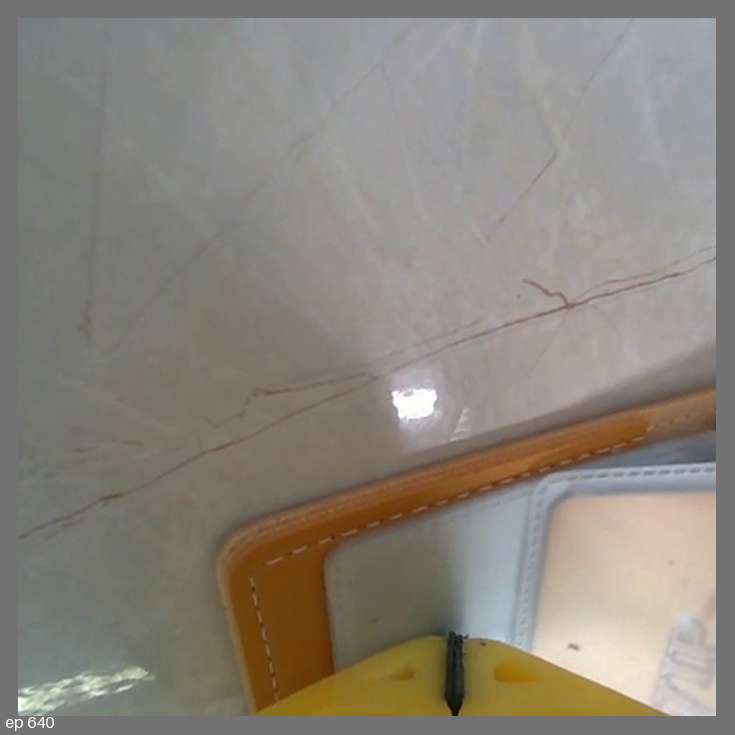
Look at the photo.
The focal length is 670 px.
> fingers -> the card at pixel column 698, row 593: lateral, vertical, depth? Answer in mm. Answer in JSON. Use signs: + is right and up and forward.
{"right_mm": 37, "up_mm": 5, "forward_mm": 11}
